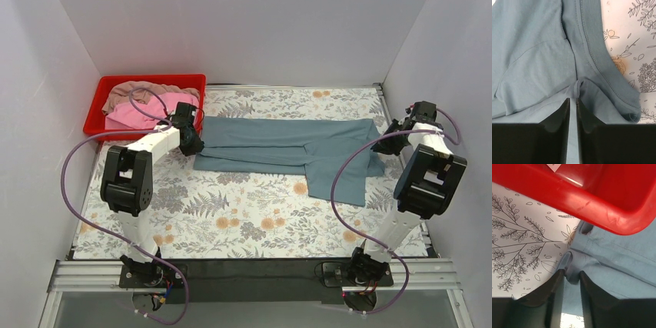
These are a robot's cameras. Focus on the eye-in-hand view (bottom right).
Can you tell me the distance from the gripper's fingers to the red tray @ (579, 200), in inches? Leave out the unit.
3.5

